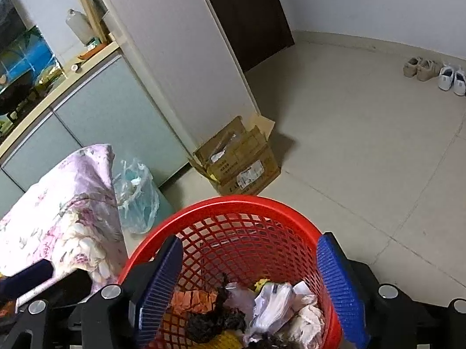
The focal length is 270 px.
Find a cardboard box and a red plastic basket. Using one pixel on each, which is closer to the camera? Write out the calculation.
Cardboard box: pixel (236, 159), depth ≈ 101.6 cm
Red plastic basket: pixel (248, 238), depth ≈ 27.2 cm
Compare the depths: 27.2 < 101.6
Closer to the camera: red plastic basket
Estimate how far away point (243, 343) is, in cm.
25.6
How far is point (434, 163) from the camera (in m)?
0.902
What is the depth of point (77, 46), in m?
1.222
